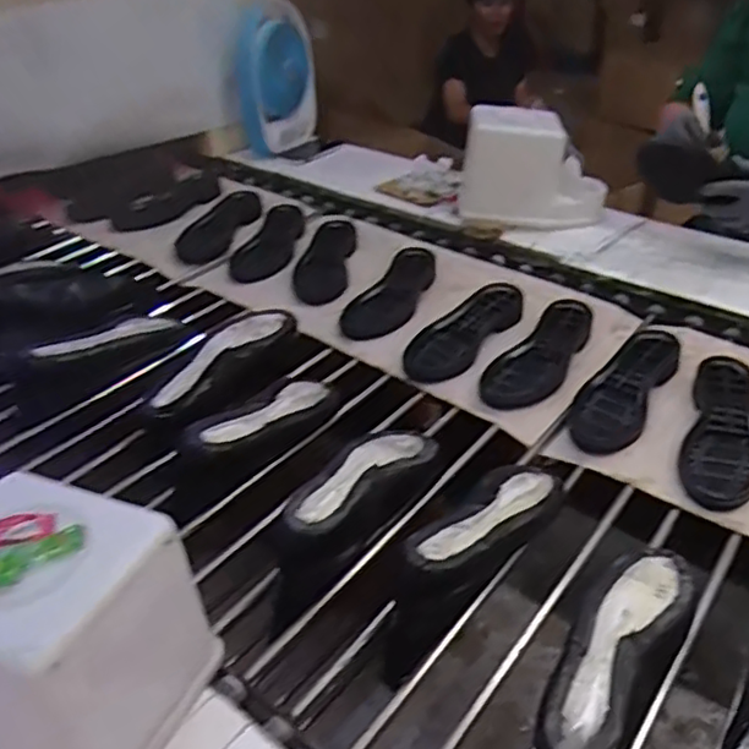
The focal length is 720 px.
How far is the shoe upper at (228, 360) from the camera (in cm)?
93.5
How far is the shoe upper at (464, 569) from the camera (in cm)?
68.3
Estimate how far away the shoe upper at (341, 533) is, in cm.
73.0
